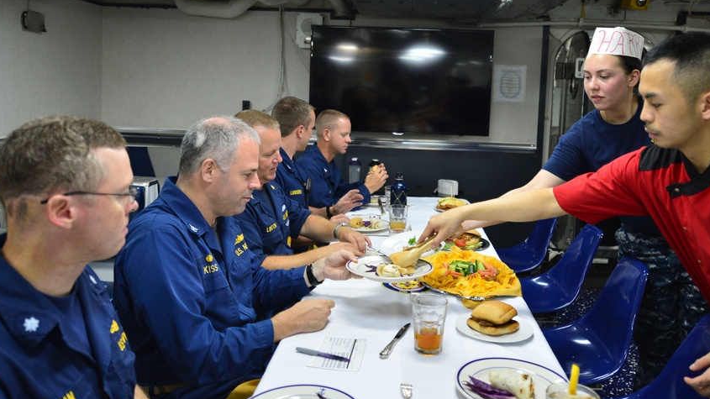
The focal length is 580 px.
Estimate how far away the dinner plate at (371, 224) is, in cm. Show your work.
Edges: (349, 225), (389, 224)
True size across the line of sight ≈ 23.5 cm
Apparent size = √((389 − 349)² + (225 − 224)²) = 40 px
Distance = focal length × true size ÷ apparent size = 580 × 23.5 ÷ 40 = 340.8 cm
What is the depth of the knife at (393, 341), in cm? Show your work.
Edges: (410, 323), (381, 358)
True size across the line of sight ≈ 13.9 cm
Apparent size = √((410 − 381)² + (358 − 323)²) = 45 px
Distance = focal length × true size ÷ apparent size = 580 × 13.9 ÷ 45 = 179.2 cm
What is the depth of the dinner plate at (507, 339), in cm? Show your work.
Edges: (455, 329), (533, 330)
True size across the line of sight ≈ 25.2 cm
Apparent size = √((533 − 455)² + (330 − 329)²) = 78 px
Distance = focal length × true size ÷ apparent size = 580 × 25.2 ÷ 78 = 187.4 cm
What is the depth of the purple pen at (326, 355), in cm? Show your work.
Edges: (295, 349), (350, 360)
True size across the line of sight ≈ 16.3 cm
Apparent size = √((350 − 295)² + (360 − 349)²) = 56 px
Distance = focal length × true size ÷ apparent size = 580 × 16.3 ÷ 56 = 168.8 cm
